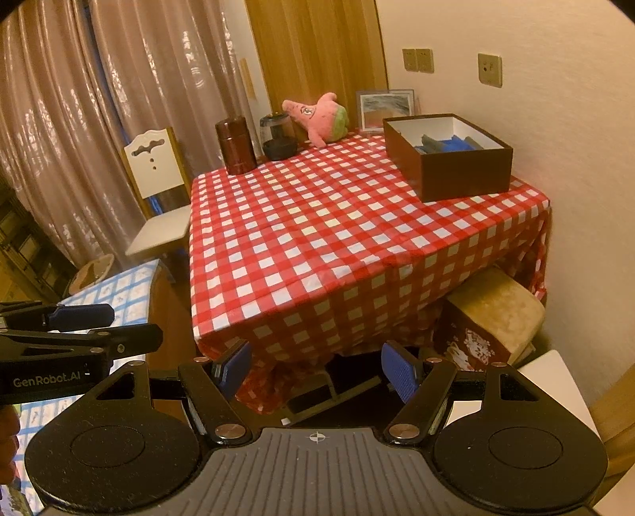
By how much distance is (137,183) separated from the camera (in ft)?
5.085

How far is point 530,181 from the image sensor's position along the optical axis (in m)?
0.600

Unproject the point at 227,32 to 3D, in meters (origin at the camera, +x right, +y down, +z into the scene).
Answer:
(-0.537, -1.451, 1.286)

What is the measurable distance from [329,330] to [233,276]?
0.686ft

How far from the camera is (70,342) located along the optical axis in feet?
0.350

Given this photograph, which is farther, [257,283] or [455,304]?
[455,304]

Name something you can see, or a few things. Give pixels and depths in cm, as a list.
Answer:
- red checked cloth (337, 237): 58.4 cm
- open brown box (456, 174): 57.1 cm
- pink plush toy (319, 117): 94.4 cm

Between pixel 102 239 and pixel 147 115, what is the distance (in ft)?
3.076

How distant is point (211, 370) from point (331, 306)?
418 millimetres

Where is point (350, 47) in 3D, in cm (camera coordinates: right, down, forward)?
(13.2, -87.2, 89.4)

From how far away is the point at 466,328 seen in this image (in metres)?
0.641

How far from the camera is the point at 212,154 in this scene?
1745mm

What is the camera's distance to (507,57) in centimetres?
46.6

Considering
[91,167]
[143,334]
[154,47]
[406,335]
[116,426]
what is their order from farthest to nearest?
[91,167], [154,47], [406,335], [143,334], [116,426]

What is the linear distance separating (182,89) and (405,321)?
177.8 centimetres

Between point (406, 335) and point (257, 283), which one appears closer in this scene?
point (257, 283)

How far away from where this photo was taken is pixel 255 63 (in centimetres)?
92.8

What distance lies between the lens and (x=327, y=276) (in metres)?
0.500
